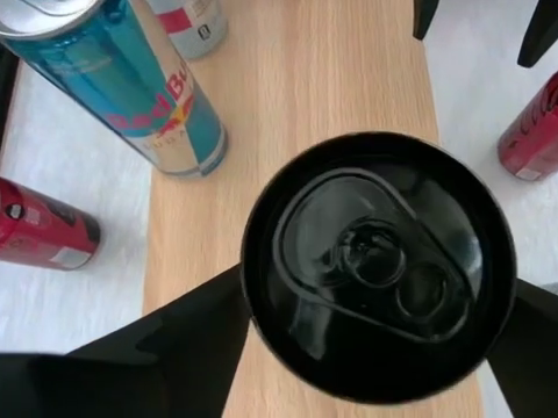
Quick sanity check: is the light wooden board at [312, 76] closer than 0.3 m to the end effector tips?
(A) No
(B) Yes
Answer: B
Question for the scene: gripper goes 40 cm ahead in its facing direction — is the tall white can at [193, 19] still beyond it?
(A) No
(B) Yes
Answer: A
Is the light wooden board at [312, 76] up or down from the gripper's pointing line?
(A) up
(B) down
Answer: A
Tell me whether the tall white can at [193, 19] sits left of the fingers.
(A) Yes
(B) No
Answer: A
